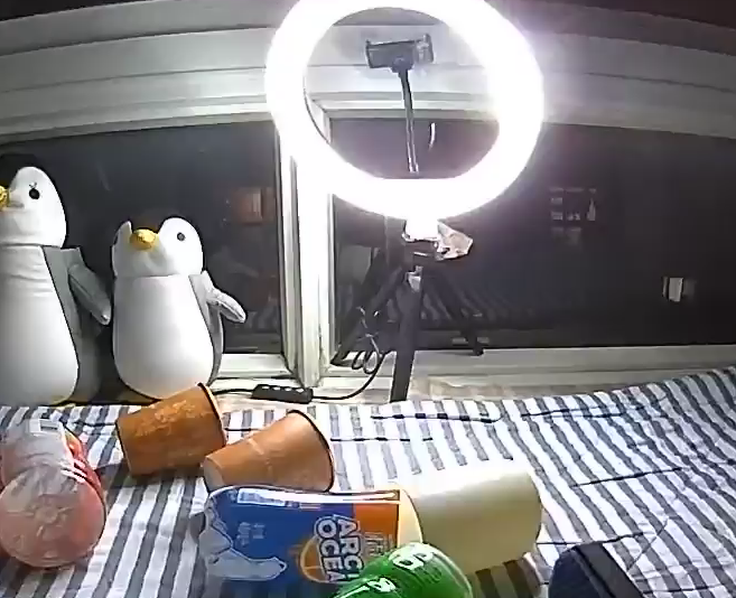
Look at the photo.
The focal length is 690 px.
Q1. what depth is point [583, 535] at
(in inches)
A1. About 19.2 inches.

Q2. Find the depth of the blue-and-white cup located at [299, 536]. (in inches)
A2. About 16.2 inches.

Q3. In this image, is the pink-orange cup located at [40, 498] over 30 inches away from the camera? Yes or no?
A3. No.

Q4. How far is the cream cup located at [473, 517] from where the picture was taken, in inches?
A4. About 16.7 inches.

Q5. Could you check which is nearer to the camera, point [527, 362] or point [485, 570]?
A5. Point [485, 570].

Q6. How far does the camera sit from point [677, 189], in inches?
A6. About 34.3 inches.

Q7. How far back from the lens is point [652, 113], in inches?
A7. About 31.5 inches.

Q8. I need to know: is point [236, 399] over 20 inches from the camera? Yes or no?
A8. Yes.

